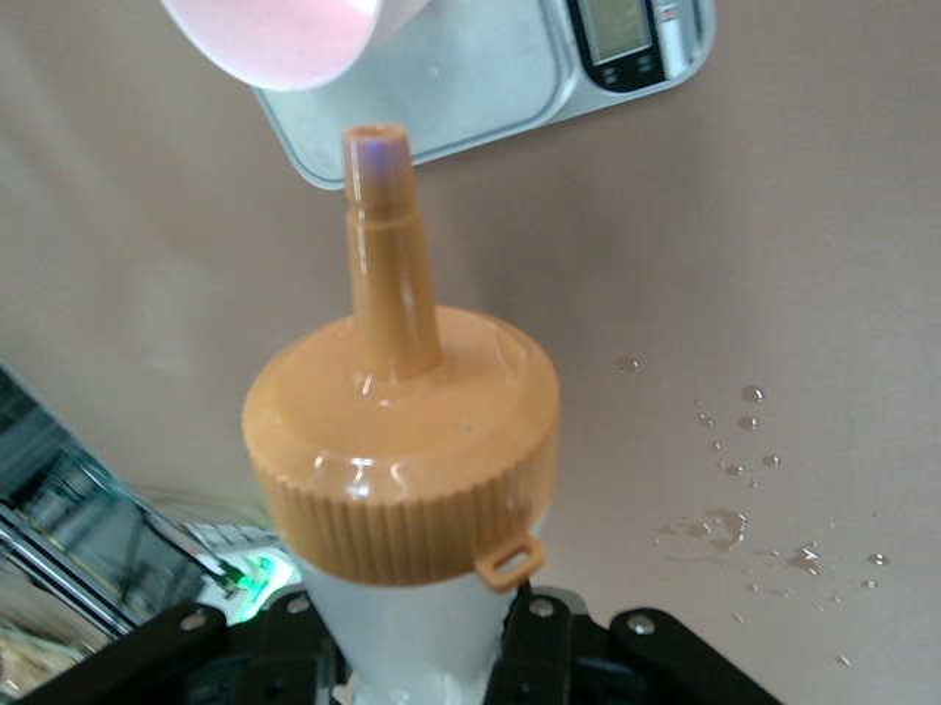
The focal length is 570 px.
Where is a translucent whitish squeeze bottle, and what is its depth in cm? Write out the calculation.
Location: (403, 425)
Edge pixels: (244, 414), (557, 414)
Size in pixels = 557 - 244 = 313 px
True size ≈ 4.6 cm
Depth = focal length · true size / size in pixels = 570 · 4.6 / 313 = 8.4 cm
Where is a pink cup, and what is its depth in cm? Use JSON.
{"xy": [280, 44], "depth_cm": 16.8}
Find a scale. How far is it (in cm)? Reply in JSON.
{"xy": [478, 72], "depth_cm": 23.5}
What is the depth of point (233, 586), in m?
0.660
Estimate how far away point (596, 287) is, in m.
0.323
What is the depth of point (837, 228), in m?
0.265
